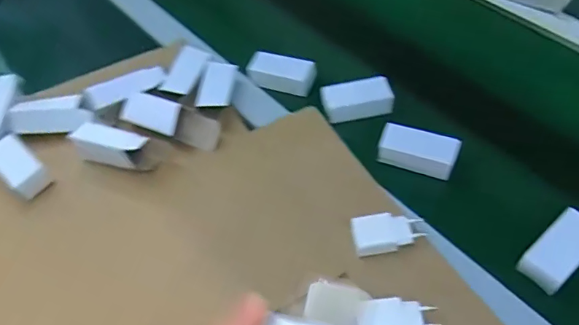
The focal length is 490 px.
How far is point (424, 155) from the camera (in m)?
0.61
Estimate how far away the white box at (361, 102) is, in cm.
68.6
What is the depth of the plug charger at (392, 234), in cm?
54.1
